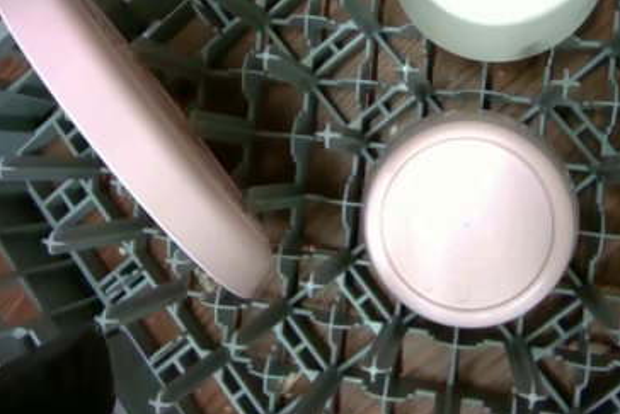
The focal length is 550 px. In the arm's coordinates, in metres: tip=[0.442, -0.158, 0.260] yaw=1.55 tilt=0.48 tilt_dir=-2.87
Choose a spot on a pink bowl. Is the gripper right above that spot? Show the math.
Pink bowl: at (470, 208)
Spot straight below the gripper: (428, 237)
Offset right in the picture ≈ 0.020 m
Offset up in the picture ≈ 0.014 m
Picture right, in the arm's axes = (cos(yaw), sin(yaw)) = (cos(1.55), sin(1.55)) = (0.021, 1.000)
Picture up, in the arm's axes = (-sin(yaw), cos(yaw)) = (-1.000, 0.021)
Move = offset right × picture right + offset up × picture up = 0.020 × (0.021, 1.000) + 0.014 × (-1.000, 0.021) = (-0.014, 0.020) m
Target = tip + move = (0.442, -0.158) + (-0.014, 0.020) = (0.428, -0.138) m
Distance to move = √((-0.014)² + 0.020²) = 0.024 m
Lined up (within 0.02 m)? 0.024 ≥ 0.02, so no
